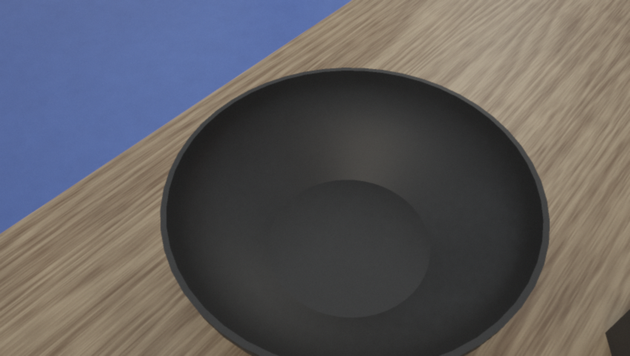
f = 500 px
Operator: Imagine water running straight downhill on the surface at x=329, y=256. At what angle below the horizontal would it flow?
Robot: 0°.
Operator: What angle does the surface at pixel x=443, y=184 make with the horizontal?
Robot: 36°.
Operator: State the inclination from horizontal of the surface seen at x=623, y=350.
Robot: 90°.
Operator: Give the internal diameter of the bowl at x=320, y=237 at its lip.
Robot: 19.4 centimetres.
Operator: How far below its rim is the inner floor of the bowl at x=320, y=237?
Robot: 5.5 centimetres.
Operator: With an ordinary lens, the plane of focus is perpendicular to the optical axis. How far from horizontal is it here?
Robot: 40°.
